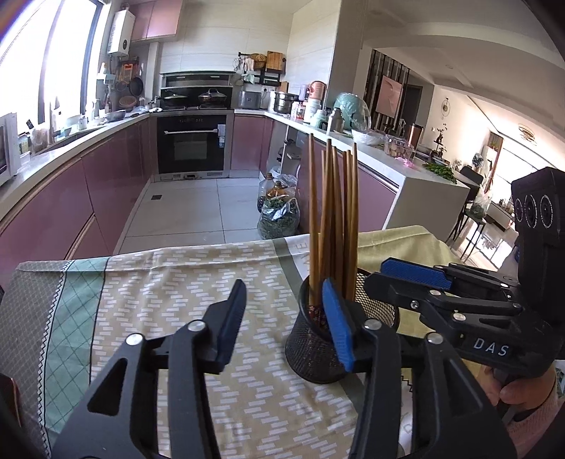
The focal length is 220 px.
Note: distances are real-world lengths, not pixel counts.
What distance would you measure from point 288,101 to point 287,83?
699 mm

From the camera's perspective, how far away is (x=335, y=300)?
9.7cm

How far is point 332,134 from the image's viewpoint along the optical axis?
107.5 centimetres

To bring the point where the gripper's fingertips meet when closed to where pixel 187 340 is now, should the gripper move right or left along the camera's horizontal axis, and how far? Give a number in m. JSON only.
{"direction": "left", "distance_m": 0.033}

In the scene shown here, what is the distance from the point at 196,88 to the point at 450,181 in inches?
98.41

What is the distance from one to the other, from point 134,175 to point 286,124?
1377mm

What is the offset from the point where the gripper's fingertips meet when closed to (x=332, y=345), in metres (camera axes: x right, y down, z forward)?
(0.034, 0.048, 0.004)

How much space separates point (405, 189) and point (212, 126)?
1.997 m

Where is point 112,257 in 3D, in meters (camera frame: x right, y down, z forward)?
(-0.260, 0.044, 0.253)

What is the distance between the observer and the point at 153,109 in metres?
1.690

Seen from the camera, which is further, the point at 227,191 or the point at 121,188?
the point at 227,191

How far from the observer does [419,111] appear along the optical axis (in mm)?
3344

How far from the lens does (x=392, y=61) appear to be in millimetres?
2538

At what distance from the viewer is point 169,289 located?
24.5cm

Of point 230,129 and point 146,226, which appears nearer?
point 146,226

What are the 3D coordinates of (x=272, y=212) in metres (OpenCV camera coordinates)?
(-0.071, -0.102, 1.398)

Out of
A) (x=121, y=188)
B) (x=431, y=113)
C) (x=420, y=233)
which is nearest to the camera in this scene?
(x=420, y=233)

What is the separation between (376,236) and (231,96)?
2.414 m

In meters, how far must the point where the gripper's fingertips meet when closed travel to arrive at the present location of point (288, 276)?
0.175

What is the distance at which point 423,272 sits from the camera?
5.39 inches

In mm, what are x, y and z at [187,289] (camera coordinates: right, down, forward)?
(-124, 78, 254)

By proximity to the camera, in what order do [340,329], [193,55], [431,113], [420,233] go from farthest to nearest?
[431,113]
[193,55]
[420,233]
[340,329]

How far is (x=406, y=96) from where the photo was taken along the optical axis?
10.191ft

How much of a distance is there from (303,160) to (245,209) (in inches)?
29.35

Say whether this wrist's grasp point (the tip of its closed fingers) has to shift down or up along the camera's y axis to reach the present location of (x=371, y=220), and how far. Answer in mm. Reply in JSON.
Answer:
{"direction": "up", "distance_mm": 66}

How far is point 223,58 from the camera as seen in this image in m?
1.961

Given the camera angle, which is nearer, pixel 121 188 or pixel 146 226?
pixel 121 188
